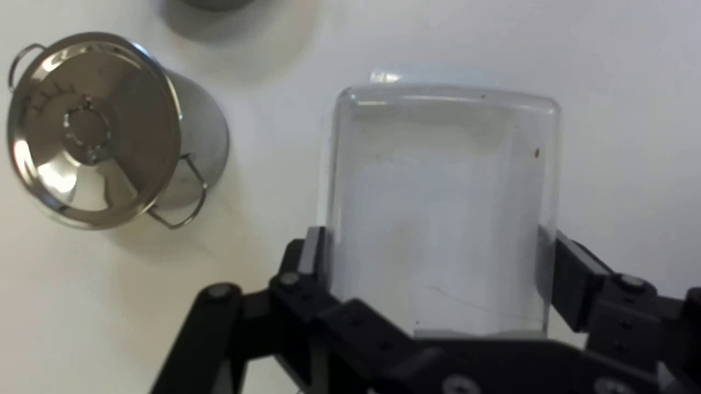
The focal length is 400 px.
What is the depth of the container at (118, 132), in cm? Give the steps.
Real span ≈ 9.4 cm
Edge pixels: (118, 36), (118, 225)
Apparent span = 225 − 36 = 189 px
Distance from the camera = focal length × real span / apparent span = 400 × 9.4 / 189 = 19.9 cm
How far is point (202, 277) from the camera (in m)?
0.266
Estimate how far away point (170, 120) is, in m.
0.198
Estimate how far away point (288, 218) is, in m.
0.257
